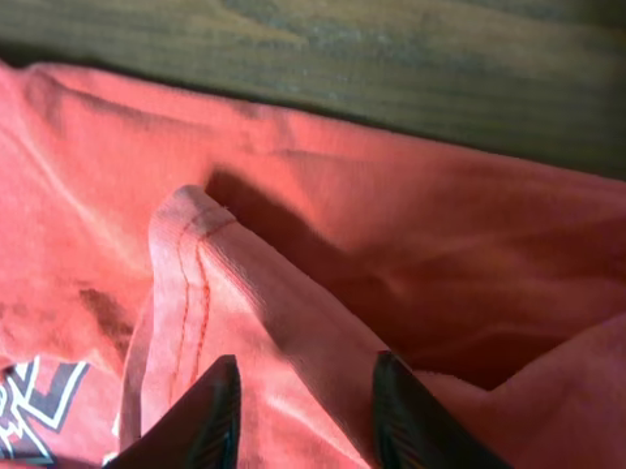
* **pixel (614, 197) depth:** 119 mm
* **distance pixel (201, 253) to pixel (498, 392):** 88 mm
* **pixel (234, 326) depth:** 121 mm
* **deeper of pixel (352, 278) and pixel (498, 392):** Pixel (352, 278)
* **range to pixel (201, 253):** 118 mm
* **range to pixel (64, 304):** 152 mm
